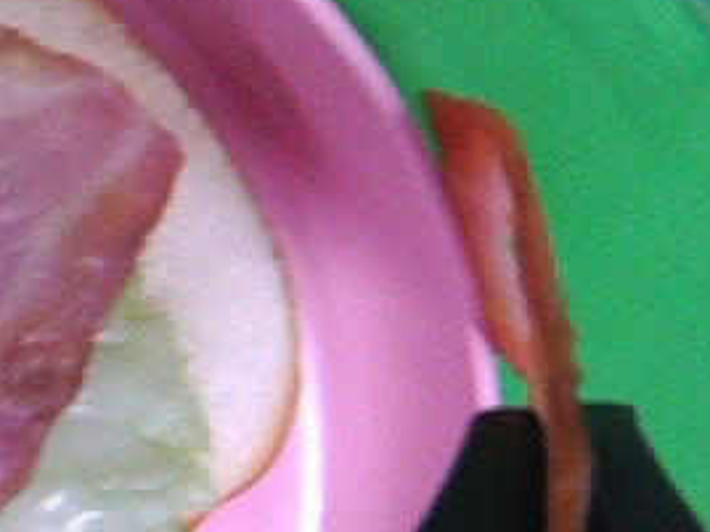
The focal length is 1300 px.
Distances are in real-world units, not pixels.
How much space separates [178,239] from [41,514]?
39mm

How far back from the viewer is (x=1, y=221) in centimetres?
17.1

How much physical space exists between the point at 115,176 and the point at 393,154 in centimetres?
4.1

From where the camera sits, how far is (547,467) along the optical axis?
10.4 centimetres

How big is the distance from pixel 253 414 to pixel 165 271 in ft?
0.082

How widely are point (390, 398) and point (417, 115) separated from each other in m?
0.049

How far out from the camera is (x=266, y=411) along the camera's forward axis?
0.195 m

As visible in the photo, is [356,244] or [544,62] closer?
[356,244]

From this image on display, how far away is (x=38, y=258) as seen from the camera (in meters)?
0.173

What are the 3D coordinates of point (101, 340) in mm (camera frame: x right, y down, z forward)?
(-33, 9, 180)

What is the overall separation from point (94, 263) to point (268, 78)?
38mm

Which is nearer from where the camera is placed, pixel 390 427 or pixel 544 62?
pixel 390 427

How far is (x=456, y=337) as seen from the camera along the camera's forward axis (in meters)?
0.205

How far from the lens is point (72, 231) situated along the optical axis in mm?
175

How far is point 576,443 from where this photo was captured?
10.7 cm

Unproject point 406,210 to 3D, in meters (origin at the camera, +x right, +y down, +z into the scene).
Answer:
(0.008, -0.008, 0.200)

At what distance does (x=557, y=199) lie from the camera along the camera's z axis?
244mm

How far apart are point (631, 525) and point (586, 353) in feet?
0.522

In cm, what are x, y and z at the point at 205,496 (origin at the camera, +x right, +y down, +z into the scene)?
(-2.0, 3.2, 19.1)

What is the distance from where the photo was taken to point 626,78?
0.247 meters
